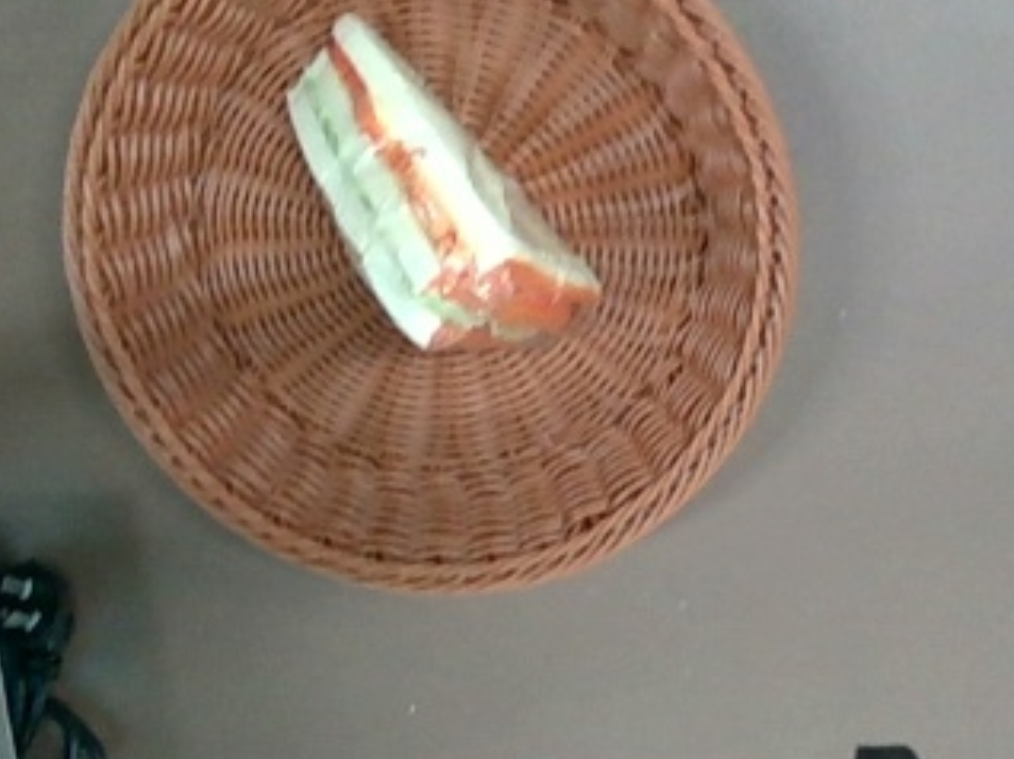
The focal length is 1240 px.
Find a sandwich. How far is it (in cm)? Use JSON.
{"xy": [432, 189], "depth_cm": 43.6}
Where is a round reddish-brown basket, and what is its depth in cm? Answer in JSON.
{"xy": [221, 448], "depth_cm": 52.2}
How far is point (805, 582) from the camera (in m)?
0.583
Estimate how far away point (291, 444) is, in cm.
54.4
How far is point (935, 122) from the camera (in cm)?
53.9
